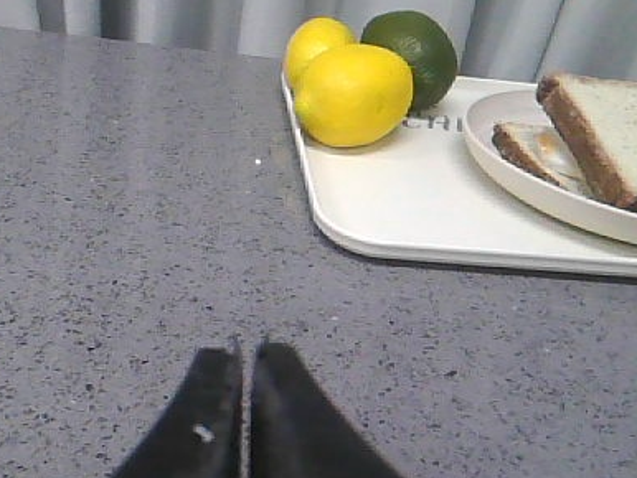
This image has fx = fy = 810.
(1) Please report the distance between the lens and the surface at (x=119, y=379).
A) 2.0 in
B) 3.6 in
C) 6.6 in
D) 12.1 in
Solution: D
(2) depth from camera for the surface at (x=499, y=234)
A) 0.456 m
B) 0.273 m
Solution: A
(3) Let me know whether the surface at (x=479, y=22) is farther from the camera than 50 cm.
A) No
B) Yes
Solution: B
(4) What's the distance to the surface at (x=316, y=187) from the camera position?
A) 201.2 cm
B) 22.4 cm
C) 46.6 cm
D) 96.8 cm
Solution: C
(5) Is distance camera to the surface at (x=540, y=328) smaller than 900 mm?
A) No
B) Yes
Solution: B
